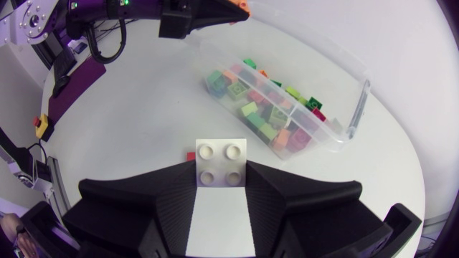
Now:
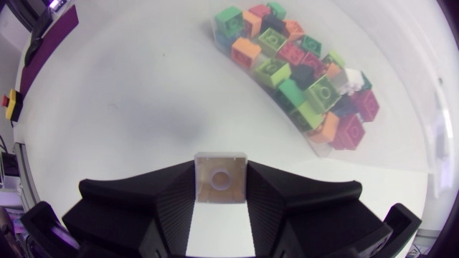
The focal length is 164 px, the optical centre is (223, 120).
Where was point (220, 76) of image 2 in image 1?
[214, 115]
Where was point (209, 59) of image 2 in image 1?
[207, 105]
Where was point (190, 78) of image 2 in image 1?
[196, 118]
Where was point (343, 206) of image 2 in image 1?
on the gripper
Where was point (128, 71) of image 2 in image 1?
[155, 113]
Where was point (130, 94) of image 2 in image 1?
[157, 128]
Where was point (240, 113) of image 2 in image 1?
[227, 137]
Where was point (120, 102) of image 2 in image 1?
[150, 133]
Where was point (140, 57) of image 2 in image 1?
[163, 104]
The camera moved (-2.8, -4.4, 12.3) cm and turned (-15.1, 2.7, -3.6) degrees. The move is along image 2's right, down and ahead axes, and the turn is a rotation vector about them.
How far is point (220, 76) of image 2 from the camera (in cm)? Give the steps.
Match in image 1: (214, 115)
Lens distortion: small
With the camera's turn undone = (214, 115) rotated by (15.1, -2.7, 3.6) degrees = (207, 69)
Shift in x = 207 − 220 = -13 px
Pixels from centre = 207 − 223 = -16 px
Depth = (focal length × move right − pixels from centre × move ahead) ÷ shift = (164 × (-2.8) − (-16) × 12.3) ÷ (-13) = (-459.2 − (-196.8)) ÷ (-13) = -262.4 ÷ (-13) = 20.2 cm
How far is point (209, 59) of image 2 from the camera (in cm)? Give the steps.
Match in image 1: (207, 105)
Lens distortion: small
With the camera's turn undone = (207, 105) rotated by (15.1, -2.7, 3.6) degrees = (200, 58)
Shift in x = 200 − 209 = -9 px, too small to triangulate
Depth ≈ 21.4 cm
